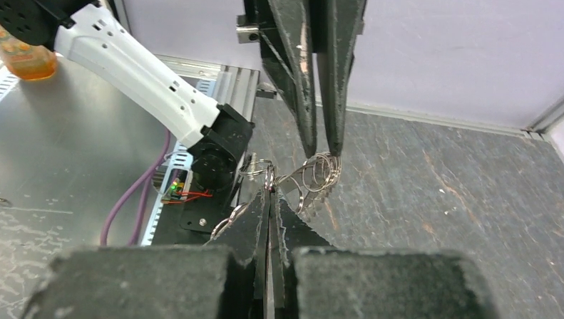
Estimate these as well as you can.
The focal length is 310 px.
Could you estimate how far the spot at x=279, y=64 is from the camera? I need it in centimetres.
18.0 cm

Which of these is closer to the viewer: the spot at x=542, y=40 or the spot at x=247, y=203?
the spot at x=247, y=203

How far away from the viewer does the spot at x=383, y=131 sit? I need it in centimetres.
66.9 cm

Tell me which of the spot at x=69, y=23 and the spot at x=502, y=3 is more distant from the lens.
the spot at x=502, y=3

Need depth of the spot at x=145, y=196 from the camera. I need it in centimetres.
48.7 cm

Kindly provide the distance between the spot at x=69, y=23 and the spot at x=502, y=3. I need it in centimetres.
69.0 cm

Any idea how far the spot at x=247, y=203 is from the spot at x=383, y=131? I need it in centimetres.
34.4 cm

